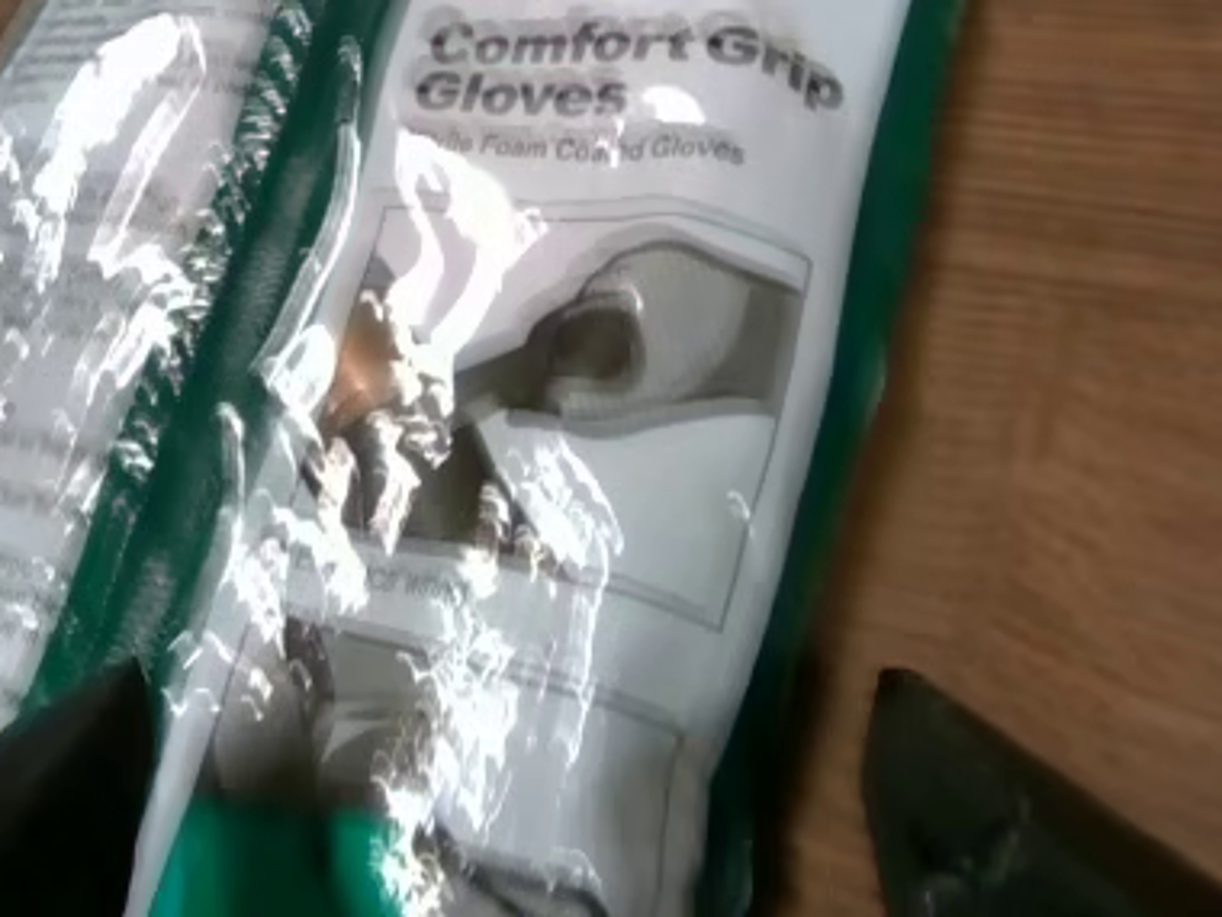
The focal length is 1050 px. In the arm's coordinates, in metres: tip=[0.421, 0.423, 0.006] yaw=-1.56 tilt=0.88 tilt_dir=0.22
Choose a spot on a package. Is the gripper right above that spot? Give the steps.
Package: pixel (342, 397)
Where the gripper would land: (505, 718)
Offset right in the picture ≈ -0.018 m
Offset up in the picture ≈ 0.032 m
Picture right, in the arm's axes = (cos(yaw), sin(yaw)) = (cos(-1.56), sin(-1.56)) = (0.011, -1.000)
Picture up, in the arm's axes = (-sin(yaw), cos(yaw)) = (1.000, 0.011)
Move = offset right × picture right + offset up × picture up = -0.018 × (0.011, -1.000) + 0.032 × (1.000, 0.011) = (0.032, 0.018) m
Goal = tip + move = (0.421, 0.423) + (0.032, 0.018) = (0.453, 0.441) m
Length of the move = √(0.032² + 0.018²) = 0.037 m
Lined up (within 0.02 m)? 0.037 ≥ 0.02, so no
